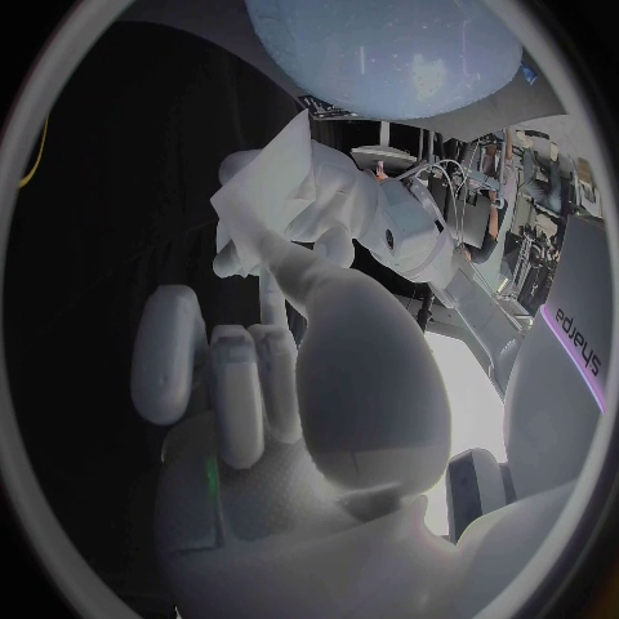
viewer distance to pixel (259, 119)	63.1 cm
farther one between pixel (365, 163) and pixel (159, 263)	pixel (365, 163)
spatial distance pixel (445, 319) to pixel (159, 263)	343.5 cm
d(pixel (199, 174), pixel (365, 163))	169.9 cm
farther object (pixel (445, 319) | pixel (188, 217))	pixel (445, 319)
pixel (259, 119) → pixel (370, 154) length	99.9 cm
